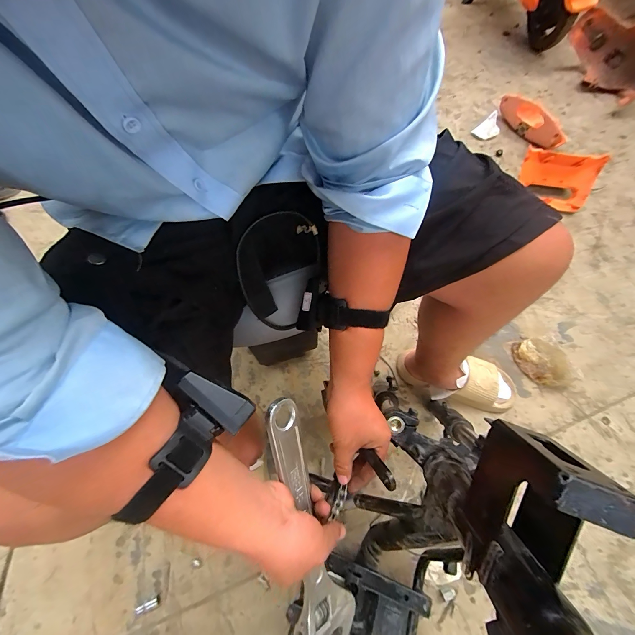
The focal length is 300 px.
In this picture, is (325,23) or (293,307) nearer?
(325,23)

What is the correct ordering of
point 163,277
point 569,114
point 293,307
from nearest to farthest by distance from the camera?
point 163,277 → point 293,307 → point 569,114

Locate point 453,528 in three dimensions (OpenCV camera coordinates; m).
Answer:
(0.130, 0.202, 0.284)

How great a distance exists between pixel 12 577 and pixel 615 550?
1241 millimetres

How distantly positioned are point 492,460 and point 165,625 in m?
0.71

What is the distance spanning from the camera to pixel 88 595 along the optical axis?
591 mm

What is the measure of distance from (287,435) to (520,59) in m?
1.93

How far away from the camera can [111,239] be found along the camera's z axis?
0.30 meters

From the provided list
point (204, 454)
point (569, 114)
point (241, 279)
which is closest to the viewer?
point (204, 454)

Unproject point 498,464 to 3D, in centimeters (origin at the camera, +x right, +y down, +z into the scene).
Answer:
(15.3, 12.4, 25.2)

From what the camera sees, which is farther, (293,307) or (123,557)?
(123,557)

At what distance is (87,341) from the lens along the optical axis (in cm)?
21.0

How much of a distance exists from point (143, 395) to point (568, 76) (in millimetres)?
1998

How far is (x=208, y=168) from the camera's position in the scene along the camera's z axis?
0.27 meters

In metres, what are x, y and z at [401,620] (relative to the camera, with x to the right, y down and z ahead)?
(0.149, 0.535, 0.524)

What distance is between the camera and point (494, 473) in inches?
9.95

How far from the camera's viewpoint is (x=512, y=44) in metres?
1.42

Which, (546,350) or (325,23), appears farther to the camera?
(546,350)

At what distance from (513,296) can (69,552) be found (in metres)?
0.95

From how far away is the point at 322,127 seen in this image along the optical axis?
0.817 ft

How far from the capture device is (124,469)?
20.6cm

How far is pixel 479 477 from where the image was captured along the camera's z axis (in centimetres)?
26.5

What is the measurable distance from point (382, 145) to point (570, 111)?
63.62 inches
